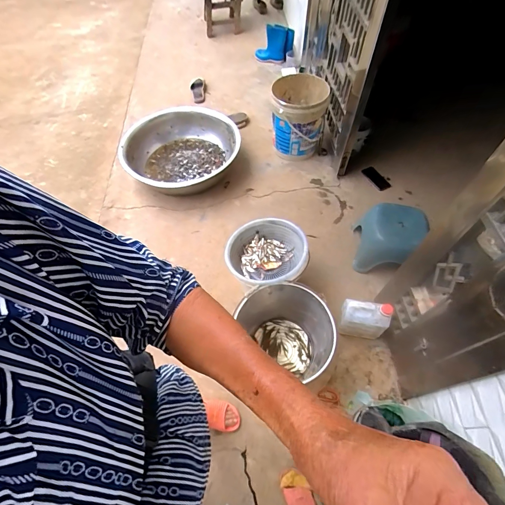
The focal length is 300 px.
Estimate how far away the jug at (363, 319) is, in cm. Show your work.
Endpoints: (340, 315), (390, 323)
Real size ≈ 19.3 cm
Apparent size = √((390 - 340)² + (323 - 315)²) = 51 px
Depth = focal length · real size / apparent size = 300 · 19.3 / 51 = 113.5 cm
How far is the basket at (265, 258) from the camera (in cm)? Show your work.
Endpoints: (224, 253), (309, 253)
Real size ≈ 33.5 cm
Apparent size = 309 - 224 = 85 px
Depth = focal length · real size / apparent size = 300 · 33.5 / 85 = 118.2 cm
